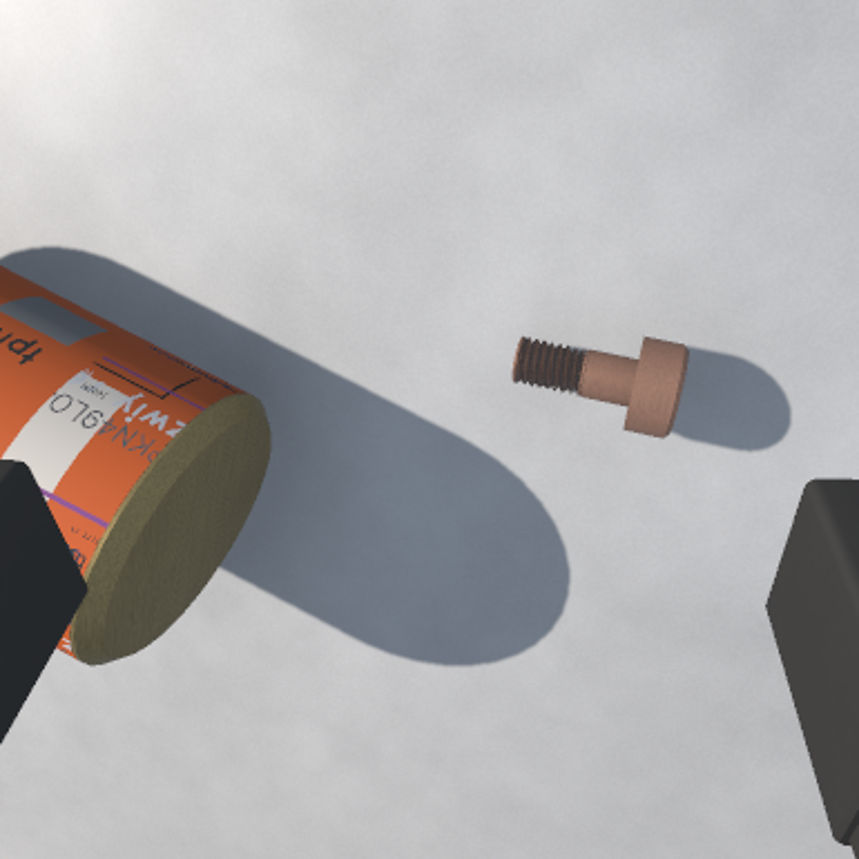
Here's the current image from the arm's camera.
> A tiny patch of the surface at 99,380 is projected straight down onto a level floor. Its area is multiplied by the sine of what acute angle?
20°
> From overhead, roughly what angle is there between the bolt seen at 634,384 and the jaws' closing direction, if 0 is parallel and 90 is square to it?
8°
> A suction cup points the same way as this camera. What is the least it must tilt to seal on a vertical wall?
65°
